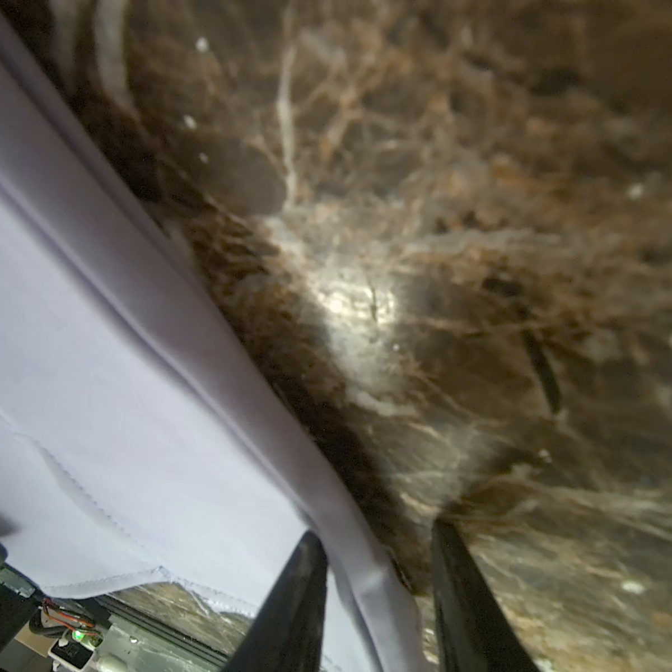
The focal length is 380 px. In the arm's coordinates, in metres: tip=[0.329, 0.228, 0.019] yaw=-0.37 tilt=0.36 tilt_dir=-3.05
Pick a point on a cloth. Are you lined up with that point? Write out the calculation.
Cloth: pixel (57, 393)
Where the gripper would land: (379, 549)
Offset right in the picture ~ -0.087 m
Offset up in the picture ~ 0.027 m
Picture right, in the arm's axes = (cos(yaw), sin(yaw)) = (cos(-0.37), sin(-0.37)) = (0.932, -0.362)
Picture up, in the arm's axes = (-sin(yaw), cos(yaw)) = (0.362, 0.932)
Move = offset right * picture right + offset up * picture up = -0.087 * (0.932, -0.362) + 0.027 * (0.362, 0.932) = (-0.071, 0.057) m
New position = tip + move = (0.329, 0.228) + (-0.071, 0.057) = (0.258, 0.285) m
Length of the move = sqrt((-0.071)**2 + 0.057**2) = 0.091 m
Lined up (within 0.02 m)? 0.091 >= 0.02, so no
